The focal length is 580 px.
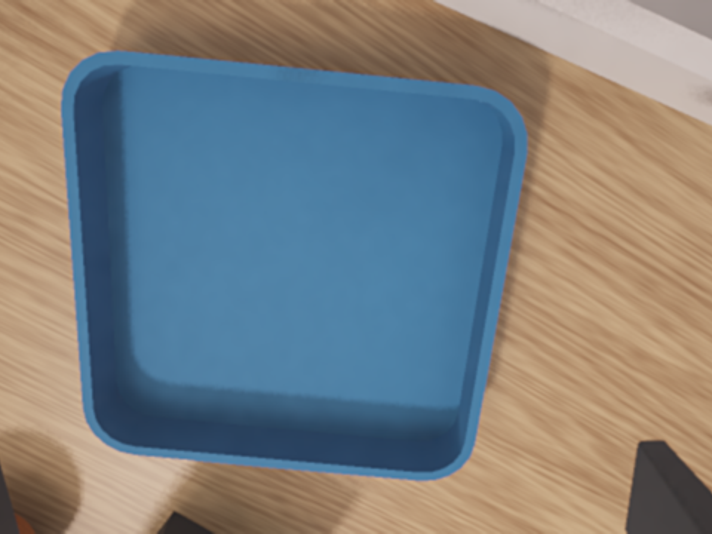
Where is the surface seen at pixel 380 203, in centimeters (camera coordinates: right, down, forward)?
(0.7, -1.9, 17.4)

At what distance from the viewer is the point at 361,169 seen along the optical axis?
17.1 centimetres

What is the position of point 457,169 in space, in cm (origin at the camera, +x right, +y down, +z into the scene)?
(3.0, -2.9, 17.0)

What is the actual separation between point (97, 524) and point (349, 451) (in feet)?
0.348

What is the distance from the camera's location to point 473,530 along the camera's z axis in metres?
0.215

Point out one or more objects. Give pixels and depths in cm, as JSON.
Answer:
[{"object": "tray", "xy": [287, 261], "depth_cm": 18.1}]

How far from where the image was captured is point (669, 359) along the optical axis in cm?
19.0

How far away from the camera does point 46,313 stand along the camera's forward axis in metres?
0.193

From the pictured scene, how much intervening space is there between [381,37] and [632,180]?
8.5 centimetres

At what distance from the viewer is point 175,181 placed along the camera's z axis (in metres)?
0.174

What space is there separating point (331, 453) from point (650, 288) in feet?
0.378

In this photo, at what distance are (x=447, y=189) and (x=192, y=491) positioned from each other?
0.470 ft

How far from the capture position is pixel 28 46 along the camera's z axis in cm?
16.7

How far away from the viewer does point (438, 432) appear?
199 millimetres

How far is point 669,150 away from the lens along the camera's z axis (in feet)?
0.553
